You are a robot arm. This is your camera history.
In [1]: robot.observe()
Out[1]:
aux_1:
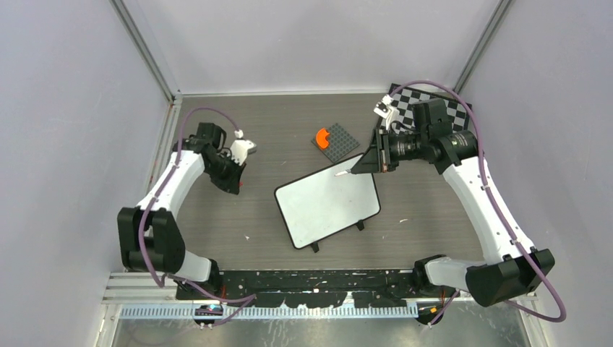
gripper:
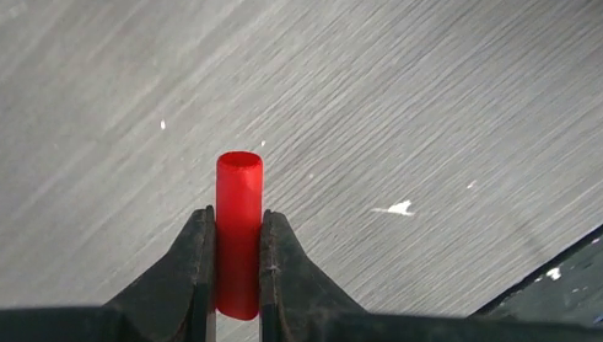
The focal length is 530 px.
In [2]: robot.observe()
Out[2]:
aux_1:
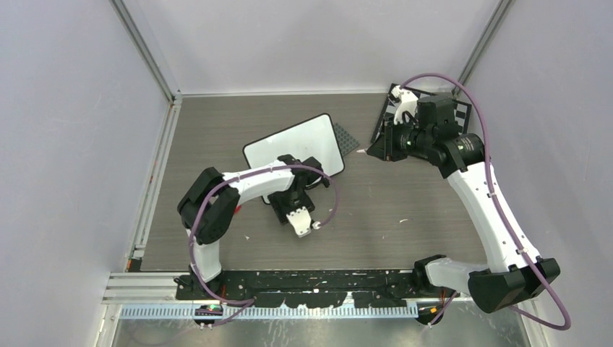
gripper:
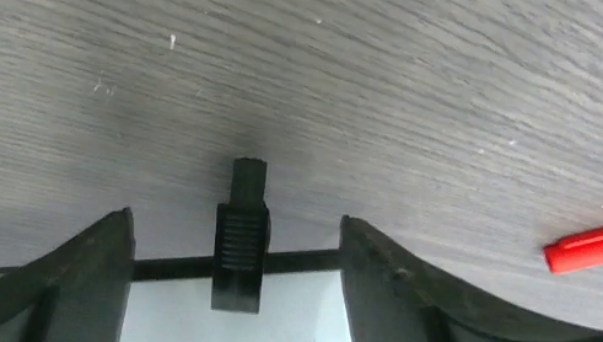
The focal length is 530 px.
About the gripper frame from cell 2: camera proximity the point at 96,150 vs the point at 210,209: the point at 96,150
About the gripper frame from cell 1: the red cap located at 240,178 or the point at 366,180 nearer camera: the red cap located at 240,178
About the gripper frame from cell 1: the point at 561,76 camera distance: 0.262 m
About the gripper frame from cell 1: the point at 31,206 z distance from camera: 0.228 m
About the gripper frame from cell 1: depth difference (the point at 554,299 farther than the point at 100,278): 0.085 m
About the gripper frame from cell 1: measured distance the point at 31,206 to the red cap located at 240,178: 0.154 m
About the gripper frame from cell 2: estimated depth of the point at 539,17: 0.130 m
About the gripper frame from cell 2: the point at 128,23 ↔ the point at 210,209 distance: 0.078 m
